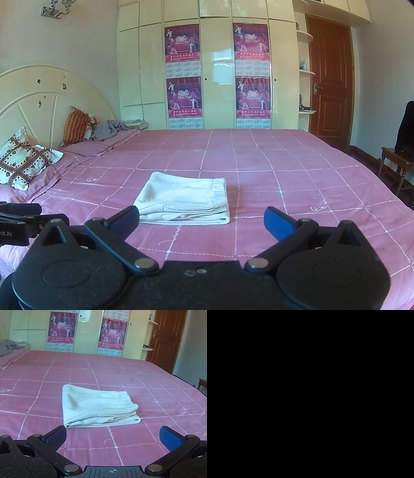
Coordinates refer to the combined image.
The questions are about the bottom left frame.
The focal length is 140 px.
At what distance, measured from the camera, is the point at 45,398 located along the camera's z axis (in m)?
0.679

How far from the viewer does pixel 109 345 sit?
2.092 metres

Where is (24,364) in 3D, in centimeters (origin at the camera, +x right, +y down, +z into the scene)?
(-67.6, -25.0, 105.6)

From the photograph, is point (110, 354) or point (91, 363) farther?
point (110, 354)

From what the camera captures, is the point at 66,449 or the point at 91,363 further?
the point at 91,363

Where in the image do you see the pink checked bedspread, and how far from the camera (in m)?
[151,394], 0.889 m

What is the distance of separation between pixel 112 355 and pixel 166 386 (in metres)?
1.307

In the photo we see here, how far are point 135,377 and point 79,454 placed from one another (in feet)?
2.824

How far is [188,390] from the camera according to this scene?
3.411 feet

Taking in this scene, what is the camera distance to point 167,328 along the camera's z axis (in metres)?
2.586

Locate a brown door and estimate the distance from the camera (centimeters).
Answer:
(168, 329), 260.2 centimeters

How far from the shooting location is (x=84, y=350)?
6.733 feet

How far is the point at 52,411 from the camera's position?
587 millimetres

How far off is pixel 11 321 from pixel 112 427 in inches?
81.97

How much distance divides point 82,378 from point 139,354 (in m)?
1.595

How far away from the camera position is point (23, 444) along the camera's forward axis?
0.084m

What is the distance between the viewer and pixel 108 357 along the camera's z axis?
1593mm

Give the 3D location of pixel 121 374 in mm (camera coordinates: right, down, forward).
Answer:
(142, -161, 1143)

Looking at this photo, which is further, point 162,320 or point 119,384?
point 162,320
